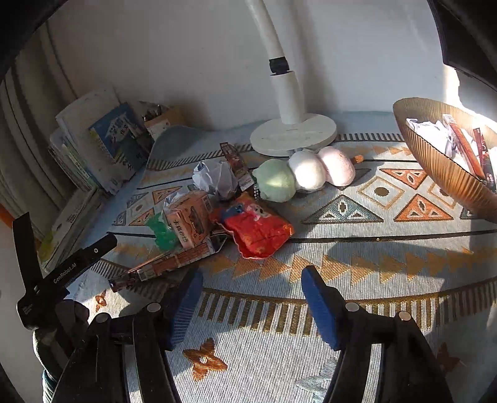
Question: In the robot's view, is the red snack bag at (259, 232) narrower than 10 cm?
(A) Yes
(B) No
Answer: (A)

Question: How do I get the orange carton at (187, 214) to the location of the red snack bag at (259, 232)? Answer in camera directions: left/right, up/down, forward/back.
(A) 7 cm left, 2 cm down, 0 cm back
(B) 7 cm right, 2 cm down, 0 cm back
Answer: (B)

